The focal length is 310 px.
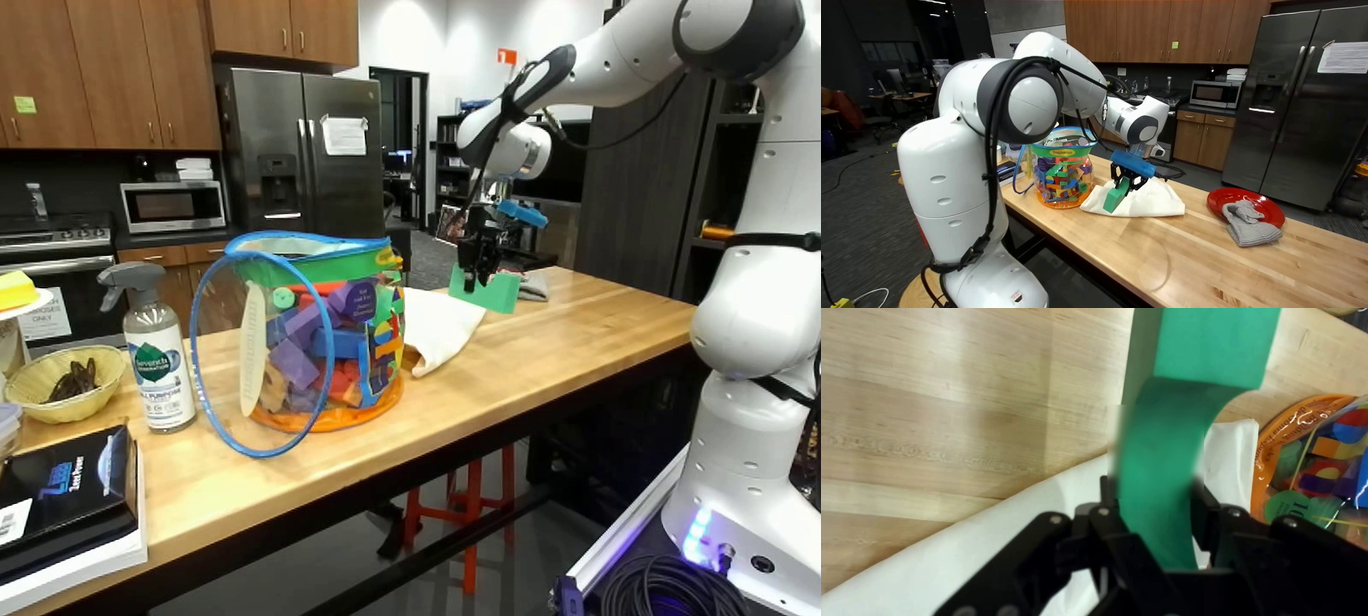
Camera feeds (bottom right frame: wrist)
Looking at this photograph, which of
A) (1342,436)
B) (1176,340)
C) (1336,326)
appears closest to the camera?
(1176,340)

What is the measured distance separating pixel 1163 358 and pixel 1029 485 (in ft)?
0.675

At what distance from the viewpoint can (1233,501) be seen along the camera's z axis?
0.291 m

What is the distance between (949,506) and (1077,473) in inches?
4.50

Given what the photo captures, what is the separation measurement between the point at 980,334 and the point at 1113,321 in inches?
4.40

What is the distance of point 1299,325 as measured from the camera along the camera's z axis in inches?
13.18

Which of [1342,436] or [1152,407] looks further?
[1342,436]

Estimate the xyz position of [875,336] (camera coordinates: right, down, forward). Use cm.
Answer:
(-15.9, -9.1, 22.7)

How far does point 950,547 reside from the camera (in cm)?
25.6

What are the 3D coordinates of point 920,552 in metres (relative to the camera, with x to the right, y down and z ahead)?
(-0.140, 0.072, 0.251)

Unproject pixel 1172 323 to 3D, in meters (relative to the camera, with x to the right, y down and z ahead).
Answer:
(0.026, -0.047, 0.107)

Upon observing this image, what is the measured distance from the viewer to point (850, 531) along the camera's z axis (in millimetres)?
253

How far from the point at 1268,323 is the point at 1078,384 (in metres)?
0.188

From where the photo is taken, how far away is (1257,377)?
0.113 metres

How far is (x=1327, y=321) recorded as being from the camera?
0.344m

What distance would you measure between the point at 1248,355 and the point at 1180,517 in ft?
0.264

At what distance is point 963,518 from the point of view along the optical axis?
0.908ft

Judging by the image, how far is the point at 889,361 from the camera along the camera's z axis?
0.233 metres

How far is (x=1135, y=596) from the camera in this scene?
73 millimetres

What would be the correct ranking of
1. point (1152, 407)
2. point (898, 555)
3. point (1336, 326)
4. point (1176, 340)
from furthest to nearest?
1. point (1336, 326)
2. point (898, 555)
3. point (1152, 407)
4. point (1176, 340)

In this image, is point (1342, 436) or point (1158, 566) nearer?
point (1158, 566)

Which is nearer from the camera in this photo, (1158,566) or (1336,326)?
(1158,566)

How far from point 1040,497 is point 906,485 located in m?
0.108
